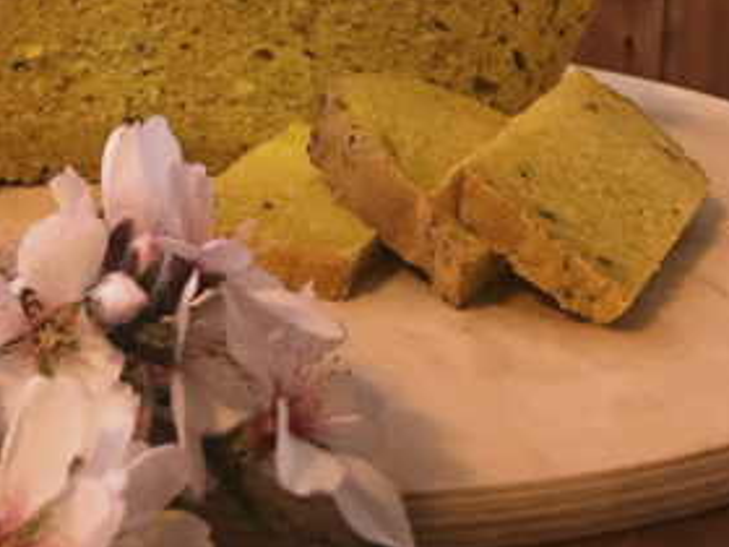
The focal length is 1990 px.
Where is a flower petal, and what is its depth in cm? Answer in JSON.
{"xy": [40, 446], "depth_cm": 26.8}
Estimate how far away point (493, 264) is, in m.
0.403
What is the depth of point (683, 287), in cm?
40.6
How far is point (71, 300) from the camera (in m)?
0.293
